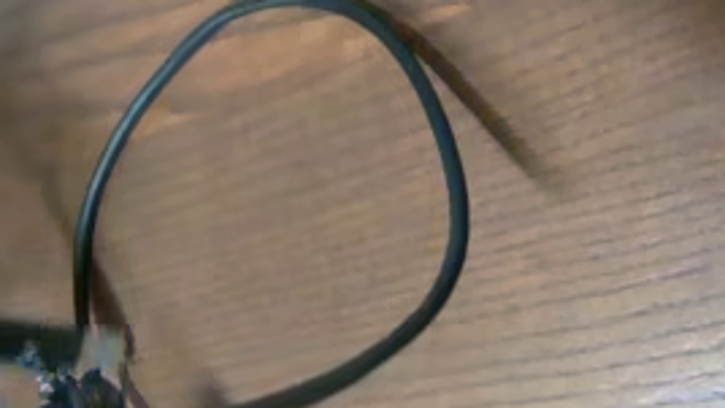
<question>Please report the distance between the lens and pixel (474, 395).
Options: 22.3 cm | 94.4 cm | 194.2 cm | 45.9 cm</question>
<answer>22.3 cm</answer>
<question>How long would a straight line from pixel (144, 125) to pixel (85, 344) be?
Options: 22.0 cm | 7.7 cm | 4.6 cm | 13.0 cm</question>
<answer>7.7 cm</answer>
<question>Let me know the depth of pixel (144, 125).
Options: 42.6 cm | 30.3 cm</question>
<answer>30.3 cm</answer>
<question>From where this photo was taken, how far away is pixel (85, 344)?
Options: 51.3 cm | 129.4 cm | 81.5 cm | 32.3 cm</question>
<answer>32.3 cm</answer>
